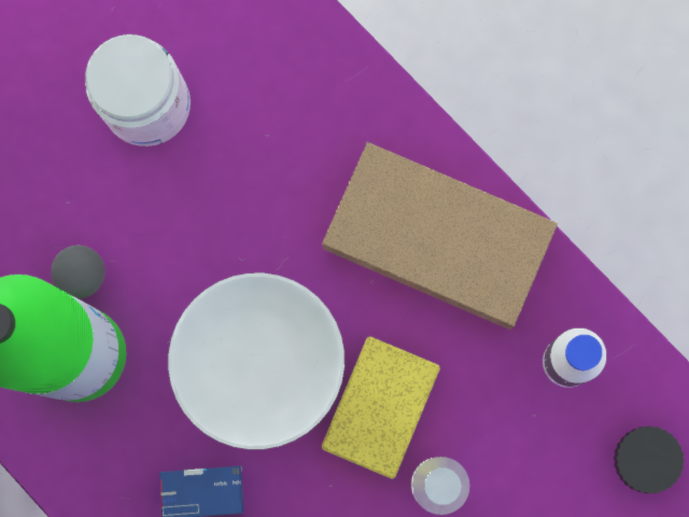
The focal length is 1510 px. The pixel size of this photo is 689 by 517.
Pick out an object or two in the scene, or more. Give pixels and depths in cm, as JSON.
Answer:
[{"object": "box", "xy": [201, 492], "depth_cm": 134.6}, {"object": "cap", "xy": [648, 459], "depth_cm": 134.3}, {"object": "jar", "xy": [137, 89], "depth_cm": 131.9}, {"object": "bowl", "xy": [256, 361], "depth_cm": 138.3}]

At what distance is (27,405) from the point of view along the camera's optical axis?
138.8cm

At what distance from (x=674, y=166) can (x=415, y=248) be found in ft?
2.551

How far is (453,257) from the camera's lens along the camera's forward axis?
1.355 metres

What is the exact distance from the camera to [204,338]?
1377 mm

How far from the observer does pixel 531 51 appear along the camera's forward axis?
205.3 centimetres

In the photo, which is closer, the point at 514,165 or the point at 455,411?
the point at 455,411

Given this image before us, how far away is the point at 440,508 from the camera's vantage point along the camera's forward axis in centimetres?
126.0

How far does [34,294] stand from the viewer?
114.4 centimetres

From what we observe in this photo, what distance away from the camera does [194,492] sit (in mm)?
1346

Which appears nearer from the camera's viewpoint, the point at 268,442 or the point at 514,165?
the point at 268,442

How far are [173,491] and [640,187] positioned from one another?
3.026 feet

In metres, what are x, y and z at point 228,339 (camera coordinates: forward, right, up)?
(1.386, -0.106, -0.075)

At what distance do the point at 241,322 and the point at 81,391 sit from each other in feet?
0.547

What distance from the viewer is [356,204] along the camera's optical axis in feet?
4.477

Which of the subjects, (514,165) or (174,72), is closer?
(174,72)

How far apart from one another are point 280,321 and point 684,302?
799mm

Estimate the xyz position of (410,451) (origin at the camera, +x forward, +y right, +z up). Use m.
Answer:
(1.371, 0.060, -0.176)
